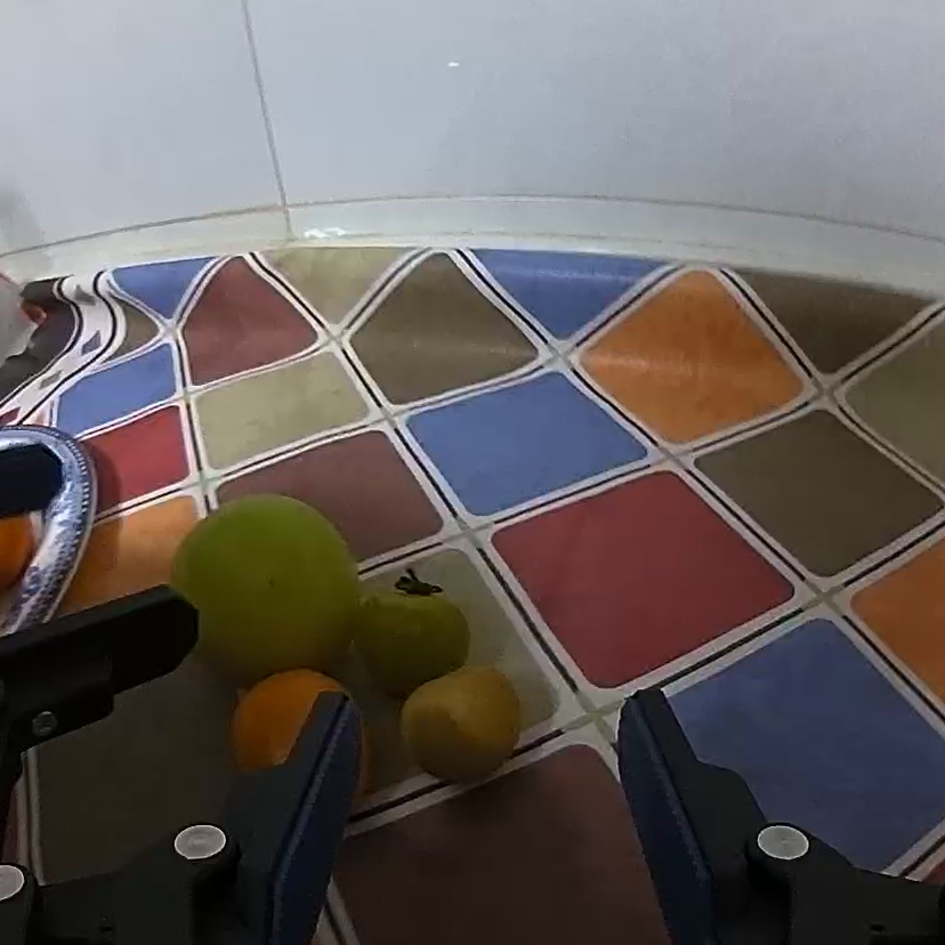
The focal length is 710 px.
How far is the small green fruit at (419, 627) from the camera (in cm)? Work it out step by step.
True span ≈ 2.6 cm
Edge pixels: (364, 659), (457, 606)
Span in pixels = √((457 − 364)² + (659 − 606)²) = 107 px
Depth = focal length × true span / span in pixels = 710 × 2.6 / 107 = 17.3 cm
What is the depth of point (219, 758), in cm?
16.4
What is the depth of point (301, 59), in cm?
26.3
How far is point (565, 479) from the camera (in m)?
0.234
